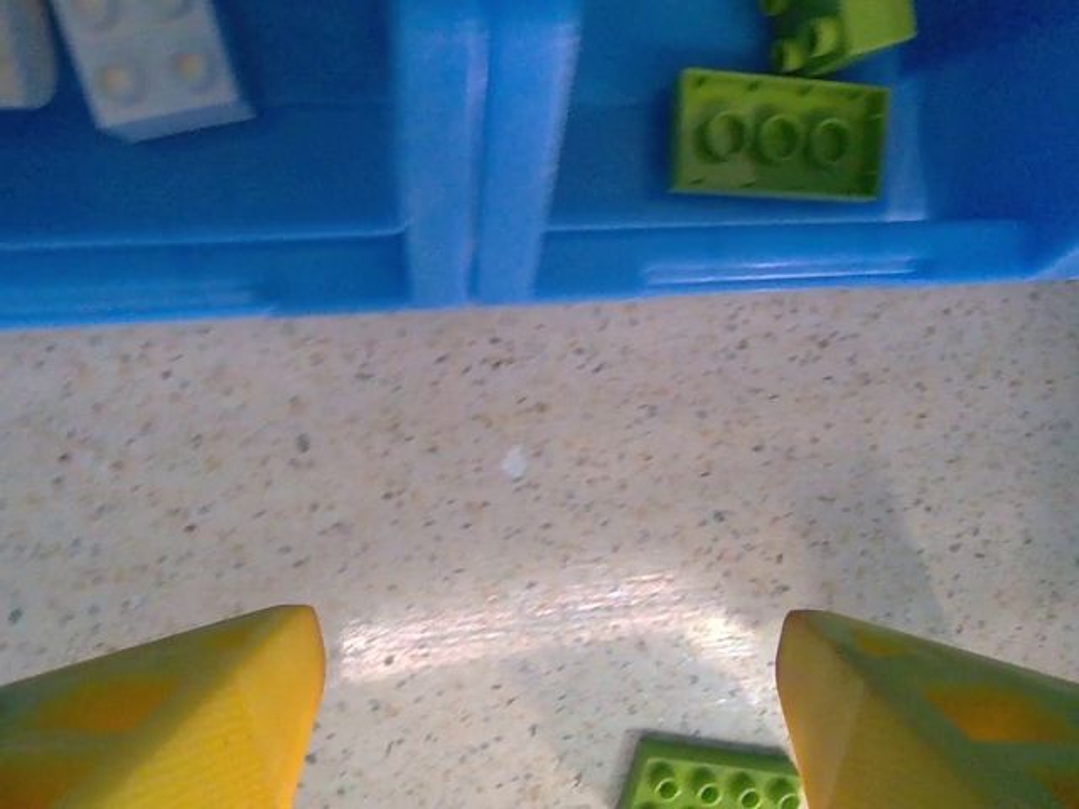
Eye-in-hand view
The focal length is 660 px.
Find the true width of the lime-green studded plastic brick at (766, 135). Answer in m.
Approximately 0.033 m.
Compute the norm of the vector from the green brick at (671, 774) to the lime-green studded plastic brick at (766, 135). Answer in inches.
Approximately 8.2 in.
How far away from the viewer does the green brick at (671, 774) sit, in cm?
Approximately 22.3 cm.
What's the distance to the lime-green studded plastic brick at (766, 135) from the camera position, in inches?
Approximately 7.3 in.
